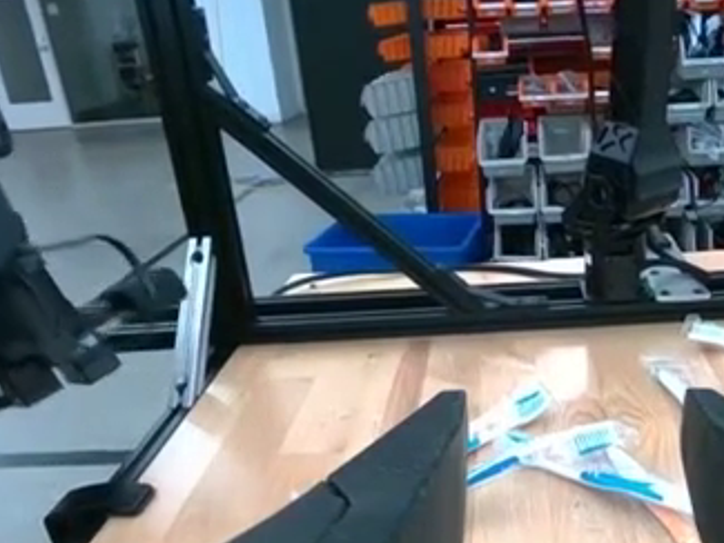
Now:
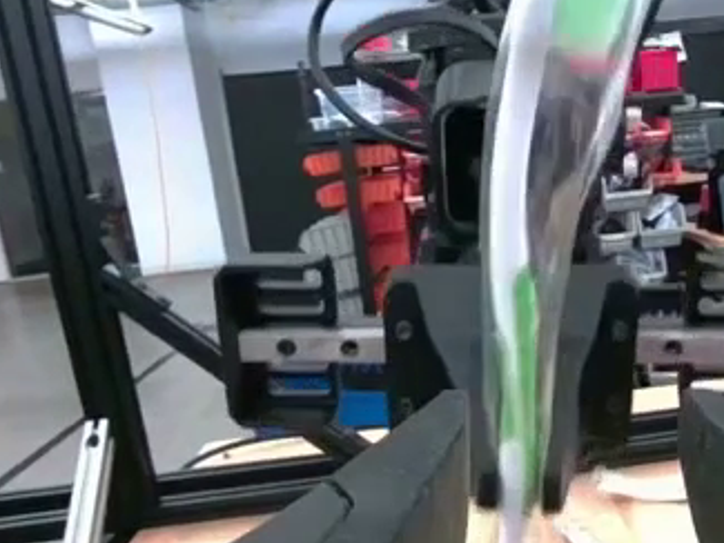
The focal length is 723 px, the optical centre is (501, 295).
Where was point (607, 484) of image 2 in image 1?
[697, 332]
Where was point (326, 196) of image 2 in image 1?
[388, 50]
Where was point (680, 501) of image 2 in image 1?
out of view
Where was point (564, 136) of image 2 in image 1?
moved
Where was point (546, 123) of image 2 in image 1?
moved
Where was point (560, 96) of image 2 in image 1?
out of view
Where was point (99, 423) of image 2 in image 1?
[202, 241]
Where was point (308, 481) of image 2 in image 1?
[399, 312]
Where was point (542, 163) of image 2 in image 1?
moved
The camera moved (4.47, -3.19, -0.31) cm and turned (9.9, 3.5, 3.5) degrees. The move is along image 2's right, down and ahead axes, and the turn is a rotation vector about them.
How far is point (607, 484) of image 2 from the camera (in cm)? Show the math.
Match in image 1: (697, 332)
Lens distortion: small
Without the rotation = (697, 332) rotated by (-9.9, -3.5, -3.5) degrees = (660, 447)
Parallax in x = 660 - 607 = 53 px
Pixels from centre = 660 - 501 = 159 px
Depth = (focal length * move right - pixels from centre * move ahead) / parallax = (723 * 4.47 - 159 * (-0.31)) / 53 = (3231.81 - (-49.29)) / 53 = 3281.1 / 53 = 61.9 cm
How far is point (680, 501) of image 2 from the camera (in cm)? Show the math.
Match in image 1: out of view, so can't triangulate
Depth ≈ 58.5 cm
